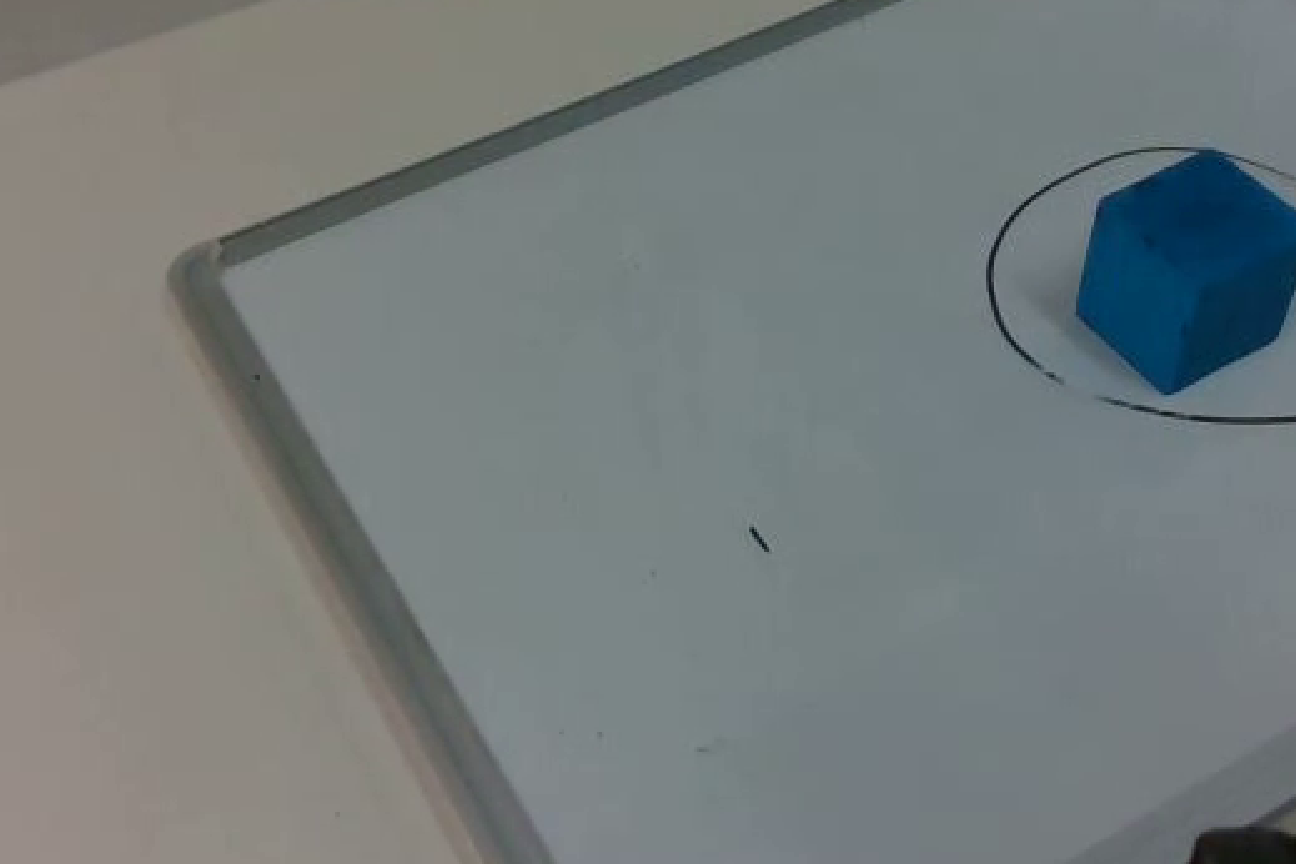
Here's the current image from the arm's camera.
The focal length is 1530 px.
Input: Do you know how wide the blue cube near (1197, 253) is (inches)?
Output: 3.0 in
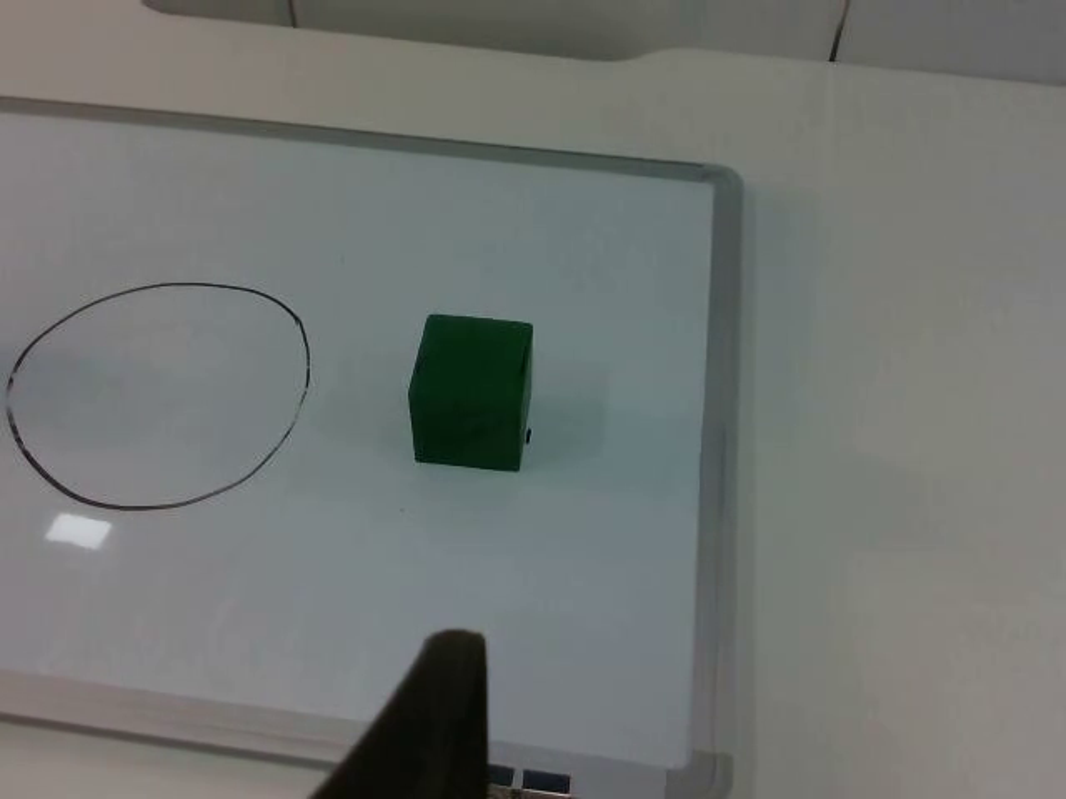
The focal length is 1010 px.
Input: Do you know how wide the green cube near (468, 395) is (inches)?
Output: 2.0 in
